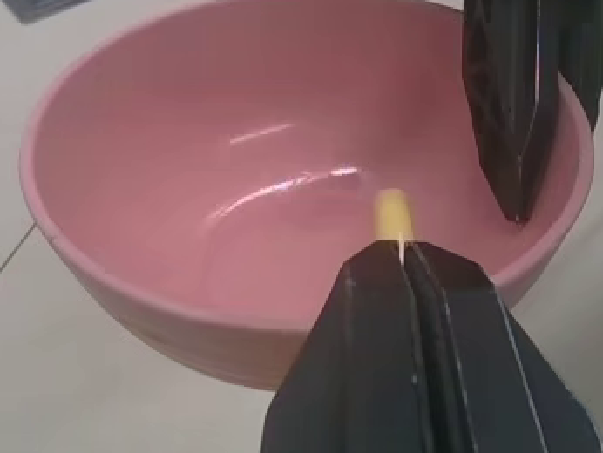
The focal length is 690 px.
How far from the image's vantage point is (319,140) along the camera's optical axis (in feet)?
0.716

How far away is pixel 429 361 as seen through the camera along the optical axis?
0.220 ft

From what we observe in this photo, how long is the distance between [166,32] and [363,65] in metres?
0.059

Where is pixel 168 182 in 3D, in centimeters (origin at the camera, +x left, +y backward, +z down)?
(3.8, -20.3, -1.3)

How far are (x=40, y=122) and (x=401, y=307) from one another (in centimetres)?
12.3

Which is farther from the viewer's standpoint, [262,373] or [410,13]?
[410,13]

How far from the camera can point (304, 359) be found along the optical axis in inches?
2.79

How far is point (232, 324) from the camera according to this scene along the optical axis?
11.1 cm

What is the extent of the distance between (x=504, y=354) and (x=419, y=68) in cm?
15.0

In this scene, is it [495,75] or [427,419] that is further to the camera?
[495,75]

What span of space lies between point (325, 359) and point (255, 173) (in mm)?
151

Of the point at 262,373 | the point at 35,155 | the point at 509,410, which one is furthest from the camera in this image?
the point at 35,155

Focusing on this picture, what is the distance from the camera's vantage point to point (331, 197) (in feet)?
0.682

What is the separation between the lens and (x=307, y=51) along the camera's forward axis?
212mm

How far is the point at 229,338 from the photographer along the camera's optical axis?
0.115 m

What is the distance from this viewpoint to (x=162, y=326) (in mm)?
122

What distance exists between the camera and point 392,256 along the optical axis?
0.087 metres

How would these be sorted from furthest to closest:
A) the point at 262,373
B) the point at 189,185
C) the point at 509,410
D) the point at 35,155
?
the point at 189,185, the point at 35,155, the point at 262,373, the point at 509,410

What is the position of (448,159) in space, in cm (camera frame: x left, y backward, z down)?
(-4.3, -19.9, -2.0)

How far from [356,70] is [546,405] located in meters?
0.163

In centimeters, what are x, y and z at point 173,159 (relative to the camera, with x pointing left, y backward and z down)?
(3.7, -20.6, -2.0)

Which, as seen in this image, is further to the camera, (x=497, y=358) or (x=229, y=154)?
(x=229, y=154)

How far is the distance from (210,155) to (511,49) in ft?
0.309
